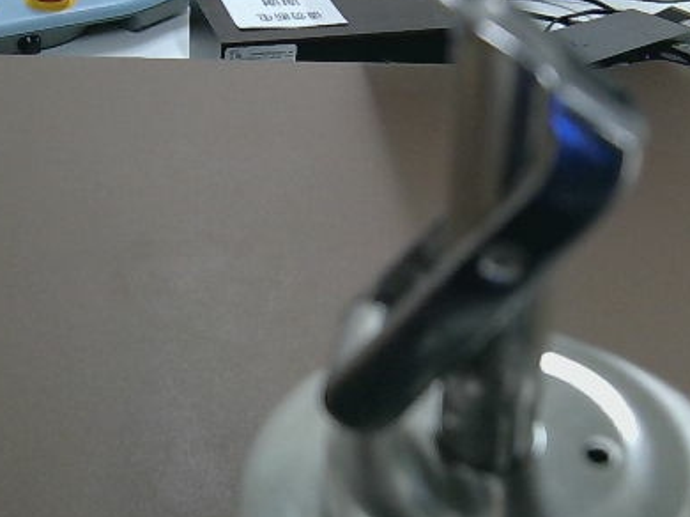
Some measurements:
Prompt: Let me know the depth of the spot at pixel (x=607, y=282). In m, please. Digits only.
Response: 0.357

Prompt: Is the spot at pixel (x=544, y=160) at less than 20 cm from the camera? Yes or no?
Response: yes

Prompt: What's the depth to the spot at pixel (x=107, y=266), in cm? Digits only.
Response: 32.3

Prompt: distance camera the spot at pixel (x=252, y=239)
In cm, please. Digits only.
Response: 34.5

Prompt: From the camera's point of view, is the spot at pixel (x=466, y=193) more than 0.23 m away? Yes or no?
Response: no

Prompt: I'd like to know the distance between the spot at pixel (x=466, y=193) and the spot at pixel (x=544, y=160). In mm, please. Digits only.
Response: 16

